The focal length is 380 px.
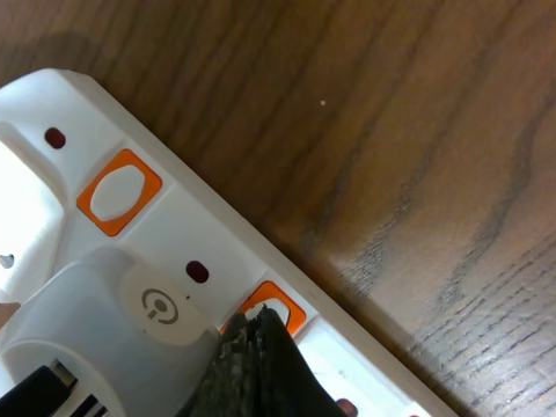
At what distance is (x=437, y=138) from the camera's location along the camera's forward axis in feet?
0.342

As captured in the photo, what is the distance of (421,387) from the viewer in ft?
0.373

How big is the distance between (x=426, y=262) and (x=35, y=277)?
0.371ft

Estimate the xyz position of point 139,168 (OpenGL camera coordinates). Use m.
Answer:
(-0.038, 0.011, -0.100)

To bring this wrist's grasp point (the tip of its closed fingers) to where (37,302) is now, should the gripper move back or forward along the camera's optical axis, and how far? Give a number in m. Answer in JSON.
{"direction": "back", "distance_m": 0.018}

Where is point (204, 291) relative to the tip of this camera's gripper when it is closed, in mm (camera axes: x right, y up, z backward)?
(-10, 12, -6)

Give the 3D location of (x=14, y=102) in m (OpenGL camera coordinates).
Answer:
(-0.074, 0.030, -0.097)

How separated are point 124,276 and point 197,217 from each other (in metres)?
0.029

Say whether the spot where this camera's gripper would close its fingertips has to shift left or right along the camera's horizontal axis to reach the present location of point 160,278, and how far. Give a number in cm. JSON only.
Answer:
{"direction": "left", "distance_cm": 1.8}

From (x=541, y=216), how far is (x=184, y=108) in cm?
10.3

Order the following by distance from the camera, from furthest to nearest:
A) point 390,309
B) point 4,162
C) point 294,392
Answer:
point 390,309
point 4,162
point 294,392

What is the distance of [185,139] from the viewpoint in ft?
0.374

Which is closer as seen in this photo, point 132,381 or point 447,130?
point 132,381

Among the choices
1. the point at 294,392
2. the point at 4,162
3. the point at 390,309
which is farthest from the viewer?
the point at 390,309

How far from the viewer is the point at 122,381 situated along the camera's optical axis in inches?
2.74

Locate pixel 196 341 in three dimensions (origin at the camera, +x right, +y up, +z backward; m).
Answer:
(-0.018, -0.029, -0.080)

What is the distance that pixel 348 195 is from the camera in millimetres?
111

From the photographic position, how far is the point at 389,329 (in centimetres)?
11.8

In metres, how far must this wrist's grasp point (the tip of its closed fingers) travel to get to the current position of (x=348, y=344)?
0.030

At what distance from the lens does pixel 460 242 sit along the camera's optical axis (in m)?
0.109

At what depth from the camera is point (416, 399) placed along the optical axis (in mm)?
105

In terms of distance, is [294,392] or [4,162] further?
[4,162]

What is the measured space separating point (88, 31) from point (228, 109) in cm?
5.2

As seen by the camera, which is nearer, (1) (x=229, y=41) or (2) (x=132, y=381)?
(2) (x=132, y=381)

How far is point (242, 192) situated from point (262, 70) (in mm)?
36

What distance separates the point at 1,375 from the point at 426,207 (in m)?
0.110

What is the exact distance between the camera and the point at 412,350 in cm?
11.8
